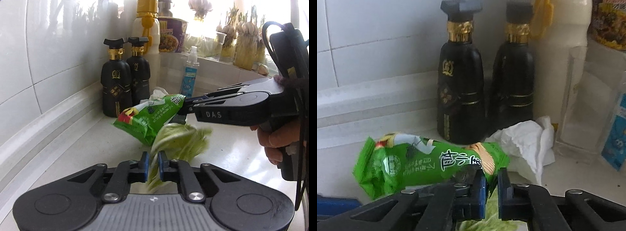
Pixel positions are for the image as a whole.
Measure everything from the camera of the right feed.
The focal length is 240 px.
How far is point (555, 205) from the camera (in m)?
0.08
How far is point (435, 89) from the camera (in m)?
0.28
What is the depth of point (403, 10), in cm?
23.0
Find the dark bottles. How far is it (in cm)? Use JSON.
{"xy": [460, 74], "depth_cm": 22.9}
